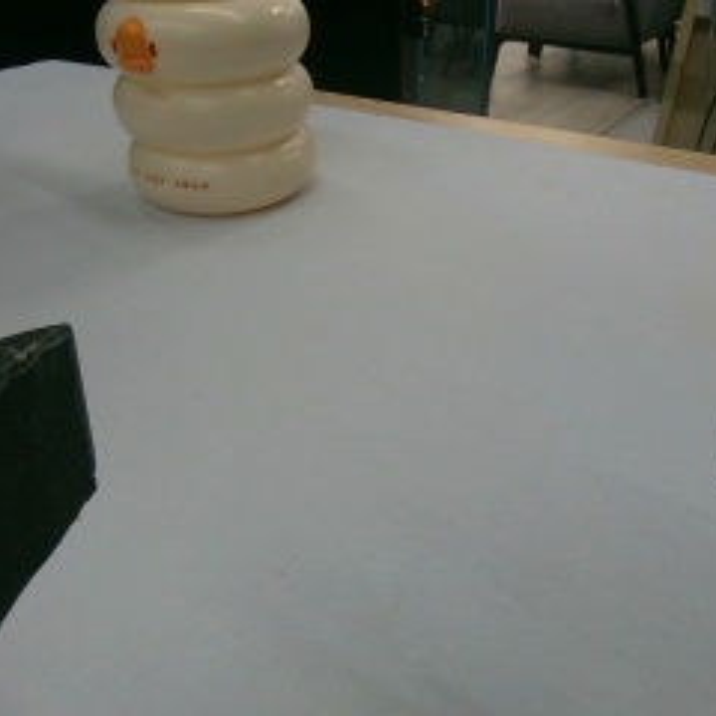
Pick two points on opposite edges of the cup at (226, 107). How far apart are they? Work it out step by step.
True size: about 9.6 cm
Endpoints: (114, 107), (308, 107)
Size in pixels = 308 - 114 = 194 px
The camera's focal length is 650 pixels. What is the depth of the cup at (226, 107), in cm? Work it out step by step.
Distance from the camera = focal length * true size / size in pixels = 650 * 9.6 / 194 = 32.2 cm
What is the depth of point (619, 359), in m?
0.234
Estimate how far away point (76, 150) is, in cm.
43.5
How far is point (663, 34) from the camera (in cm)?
325.7
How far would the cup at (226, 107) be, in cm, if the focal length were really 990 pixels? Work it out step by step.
Distance from the camera = focal length * true size / size in pixels = 990 * 9.6 / 194 = 49.0 cm
